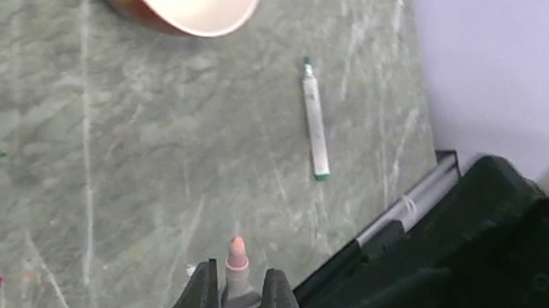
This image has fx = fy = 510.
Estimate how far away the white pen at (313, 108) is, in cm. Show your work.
Actual size ≈ 11.1 cm
Endpoints: (307, 57), (323, 179)
Apparent size = sqrt((323 - 307)^2 + (179 - 57)^2) = 123 px
Depth = focal length * actual size / apparent size = 510 * 11.1 / 123 = 46.0 cm
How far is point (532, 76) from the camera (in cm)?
61.2
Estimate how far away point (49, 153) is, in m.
0.29
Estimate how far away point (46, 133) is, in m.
0.29
